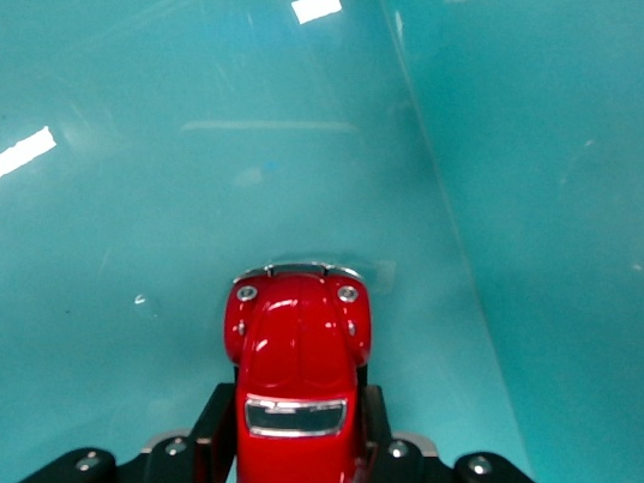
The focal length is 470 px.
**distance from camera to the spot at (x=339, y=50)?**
It's 146 mm away.

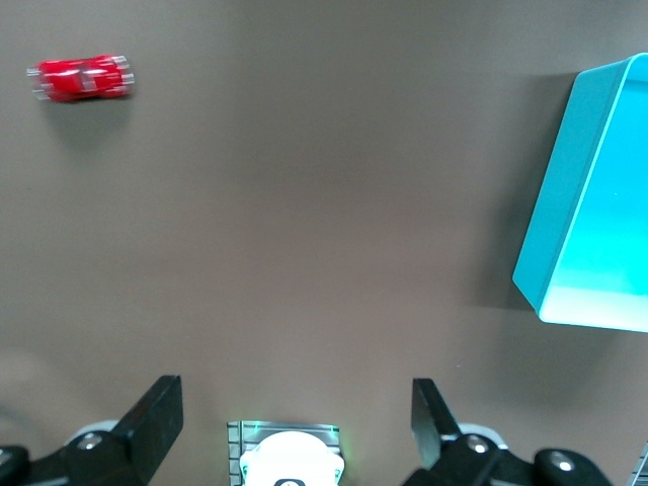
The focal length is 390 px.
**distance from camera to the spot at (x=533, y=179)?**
It's 545 mm away.

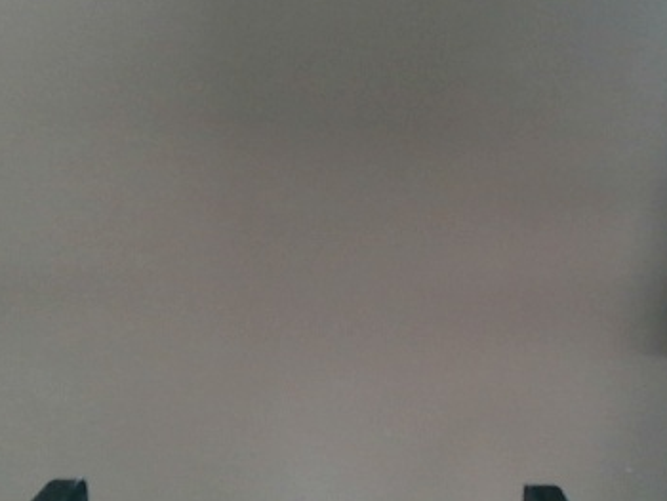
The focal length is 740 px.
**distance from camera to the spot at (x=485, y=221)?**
It's 574 mm away.

